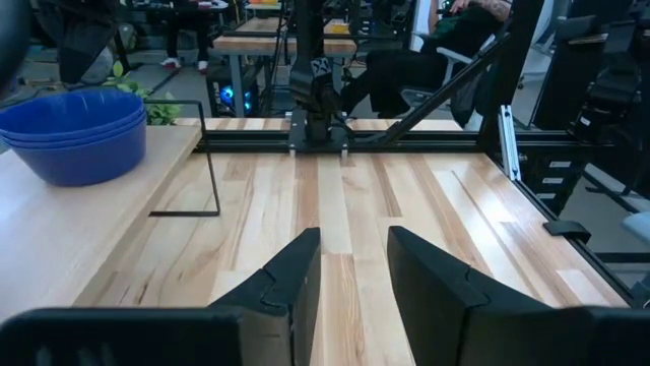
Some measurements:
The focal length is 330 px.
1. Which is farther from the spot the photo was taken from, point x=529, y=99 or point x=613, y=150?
I'd go with point x=529, y=99.
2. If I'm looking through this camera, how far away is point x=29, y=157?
I'd estimate 0.282 m.
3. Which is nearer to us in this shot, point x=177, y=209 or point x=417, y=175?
Point x=177, y=209 is in front.
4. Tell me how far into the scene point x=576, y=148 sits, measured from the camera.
Roughly 0.704 m from the viewpoint.
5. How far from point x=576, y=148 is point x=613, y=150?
~0.086 m
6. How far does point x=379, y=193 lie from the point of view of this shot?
Approximately 0.579 m.
